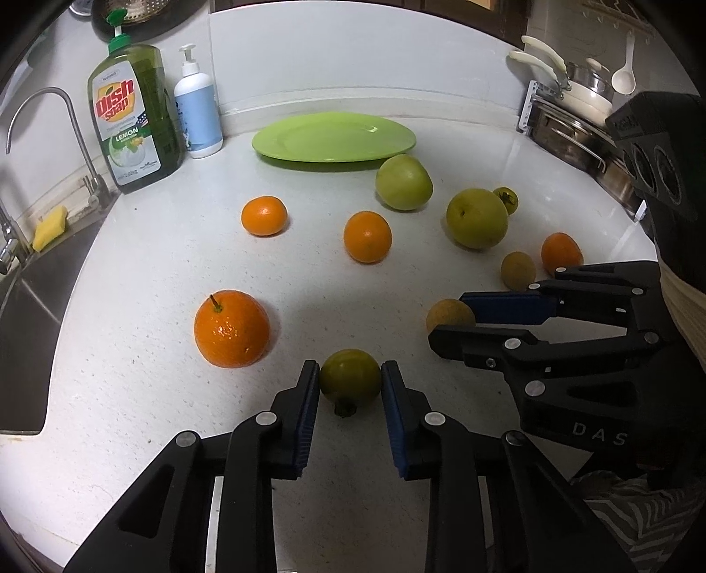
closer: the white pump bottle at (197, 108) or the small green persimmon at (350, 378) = small green persimmon
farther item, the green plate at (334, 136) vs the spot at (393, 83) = spot at (393, 83)
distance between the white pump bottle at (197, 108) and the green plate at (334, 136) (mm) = 206
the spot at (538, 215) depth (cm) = 25
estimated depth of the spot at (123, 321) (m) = 0.15
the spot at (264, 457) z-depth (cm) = 6
